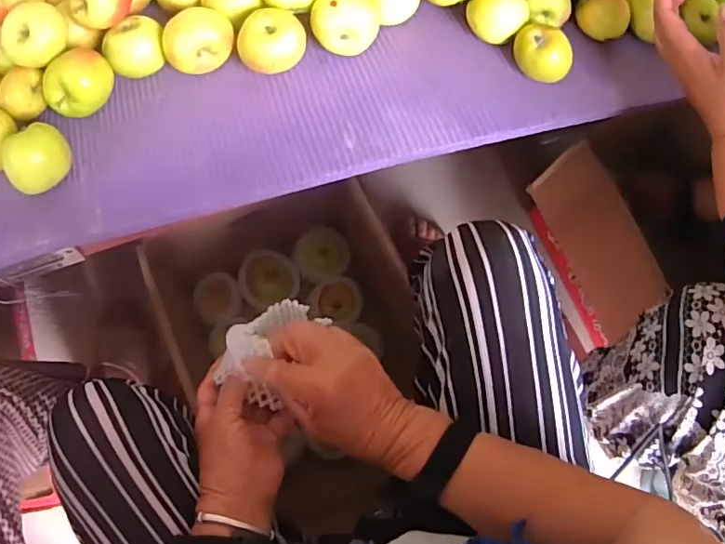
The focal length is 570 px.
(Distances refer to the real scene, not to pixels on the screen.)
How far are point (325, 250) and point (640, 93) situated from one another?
50.3cm

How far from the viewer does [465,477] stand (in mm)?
382

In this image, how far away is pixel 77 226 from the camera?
0.450m

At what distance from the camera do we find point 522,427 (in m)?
0.420

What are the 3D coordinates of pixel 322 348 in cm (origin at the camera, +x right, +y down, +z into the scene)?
(-2.8, 5.4, 40.5)

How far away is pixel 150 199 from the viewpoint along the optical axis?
470 mm

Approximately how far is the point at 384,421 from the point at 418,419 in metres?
0.024

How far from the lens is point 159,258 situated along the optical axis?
0.682 metres

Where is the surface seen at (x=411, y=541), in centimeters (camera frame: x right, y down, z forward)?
(4.3, 20.5, 40.3)

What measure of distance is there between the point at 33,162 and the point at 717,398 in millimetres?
627

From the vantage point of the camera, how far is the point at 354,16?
48.5 centimetres

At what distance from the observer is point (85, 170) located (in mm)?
481

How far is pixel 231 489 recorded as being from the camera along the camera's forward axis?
38.9cm

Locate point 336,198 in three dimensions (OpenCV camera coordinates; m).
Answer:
(-0.036, -0.104, 0.811)

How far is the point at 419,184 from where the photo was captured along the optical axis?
954mm
